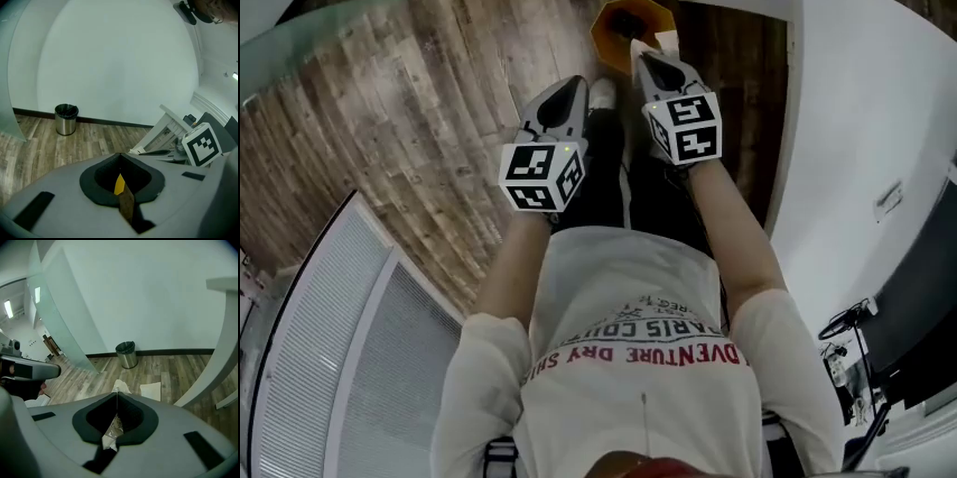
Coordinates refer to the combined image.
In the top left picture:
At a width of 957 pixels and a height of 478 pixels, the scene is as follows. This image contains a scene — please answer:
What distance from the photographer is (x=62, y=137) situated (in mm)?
645

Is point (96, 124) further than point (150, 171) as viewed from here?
Yes

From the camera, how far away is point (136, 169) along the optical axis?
2.72 inches

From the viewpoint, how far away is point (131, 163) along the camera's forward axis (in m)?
0.08

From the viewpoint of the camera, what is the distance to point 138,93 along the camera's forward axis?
40.45 inches

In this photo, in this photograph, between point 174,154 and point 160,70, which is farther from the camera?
point 160,70

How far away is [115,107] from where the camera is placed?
1.04 meters

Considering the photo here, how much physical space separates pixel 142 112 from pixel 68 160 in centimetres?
136.4

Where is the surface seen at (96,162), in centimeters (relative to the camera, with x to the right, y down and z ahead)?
(-2.8, 5.3, 7.5)

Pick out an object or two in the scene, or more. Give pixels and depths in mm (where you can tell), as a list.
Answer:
- steel trash can (66, 120): 584 mm
- yellow-and-brown scrap (122, 188)

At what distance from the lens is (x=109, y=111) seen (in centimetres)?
105.6

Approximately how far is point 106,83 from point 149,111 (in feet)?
3.59

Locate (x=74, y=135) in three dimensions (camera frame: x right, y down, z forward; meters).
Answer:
(-0.533, 0.203, 0.740)

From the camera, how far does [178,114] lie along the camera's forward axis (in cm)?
239.8

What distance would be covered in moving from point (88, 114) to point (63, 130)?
0.39 m

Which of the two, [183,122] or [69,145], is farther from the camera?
[69,145]

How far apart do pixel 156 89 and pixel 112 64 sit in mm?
864

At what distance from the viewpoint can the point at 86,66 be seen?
22.49 inches
